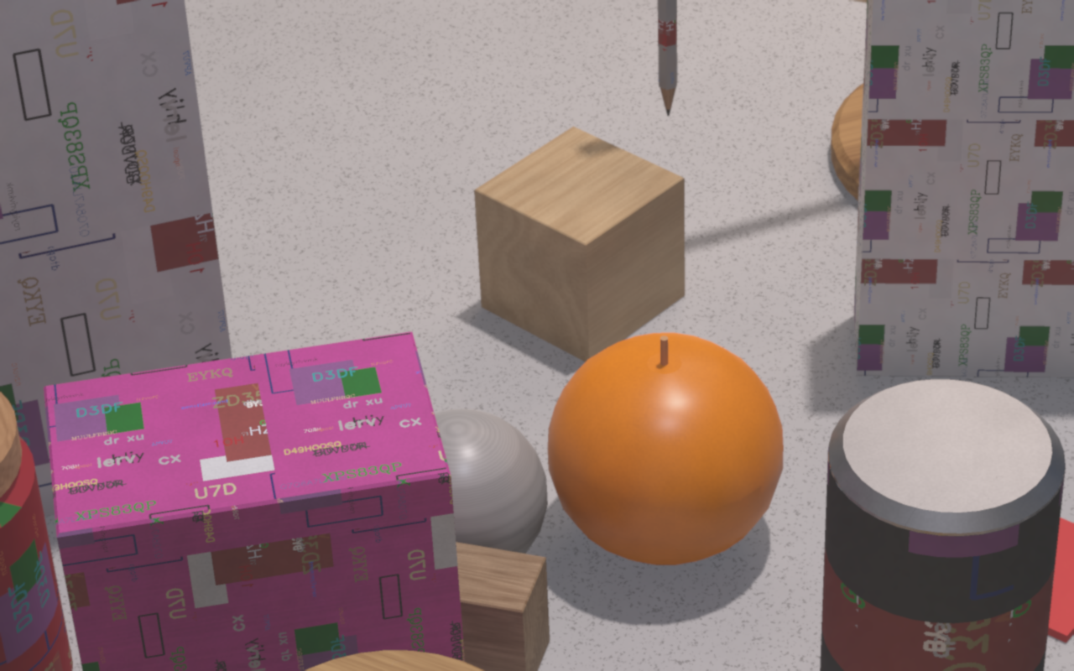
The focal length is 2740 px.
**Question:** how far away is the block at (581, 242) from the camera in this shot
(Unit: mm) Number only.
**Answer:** 965

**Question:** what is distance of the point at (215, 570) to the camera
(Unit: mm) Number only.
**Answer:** 724

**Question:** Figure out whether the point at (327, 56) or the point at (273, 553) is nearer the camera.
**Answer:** point at (273, 553)

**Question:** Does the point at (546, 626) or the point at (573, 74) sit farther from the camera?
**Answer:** point at (573, 74)

